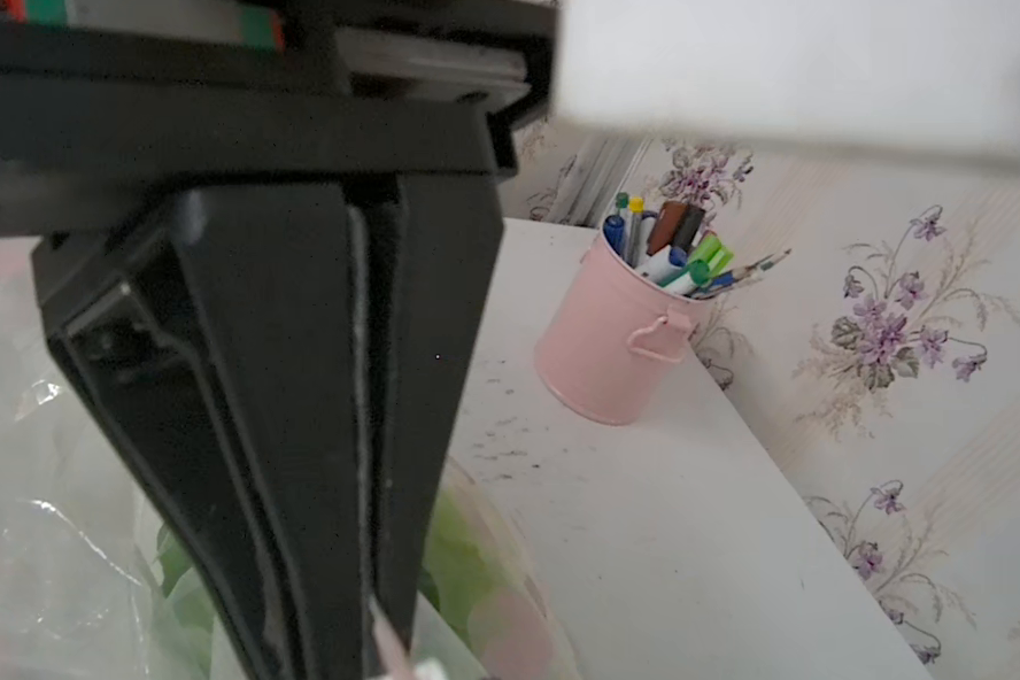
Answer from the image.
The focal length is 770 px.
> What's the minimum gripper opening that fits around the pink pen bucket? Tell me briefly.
roughly 8.5 cm
